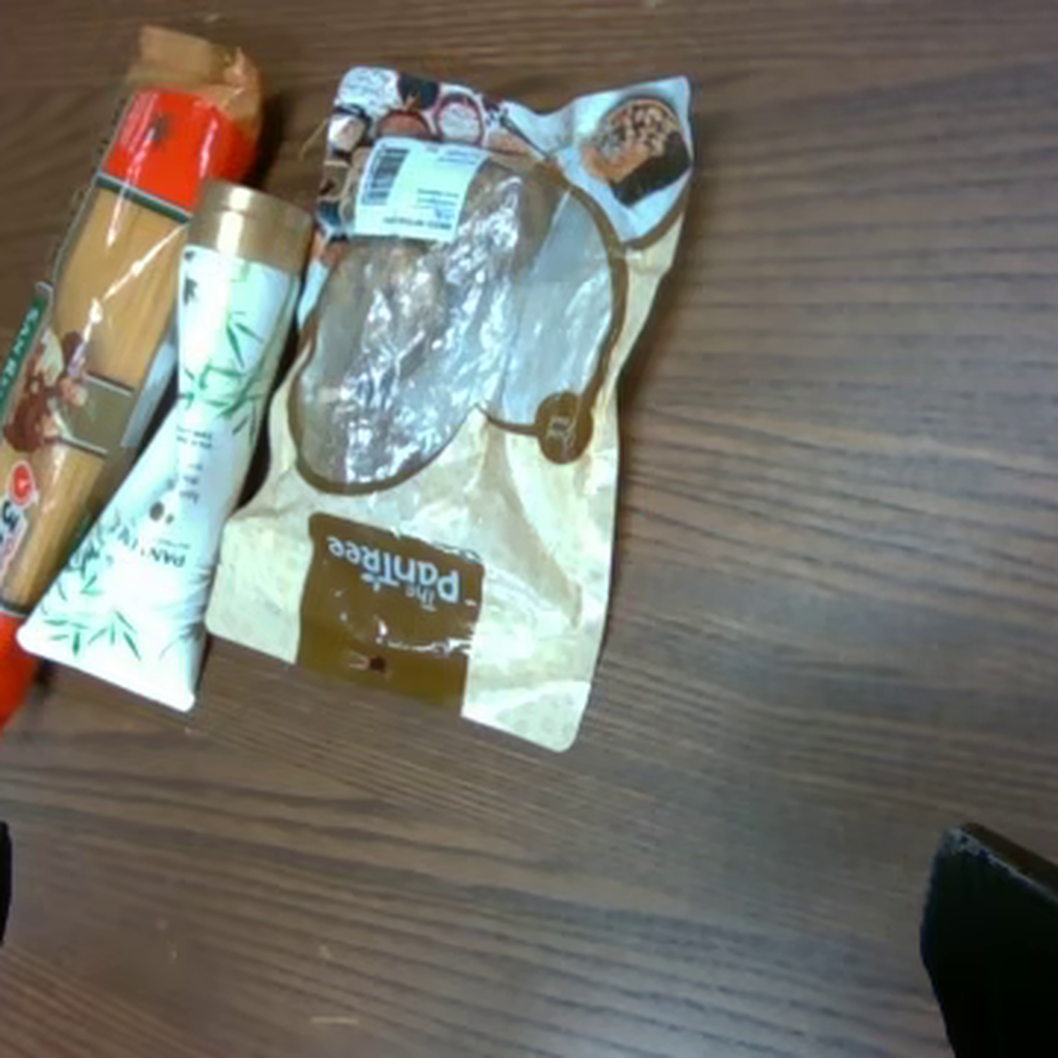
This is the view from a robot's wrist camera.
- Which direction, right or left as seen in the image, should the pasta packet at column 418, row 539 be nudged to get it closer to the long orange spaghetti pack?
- left
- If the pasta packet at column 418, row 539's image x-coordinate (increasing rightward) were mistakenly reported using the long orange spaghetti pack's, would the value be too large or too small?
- too small
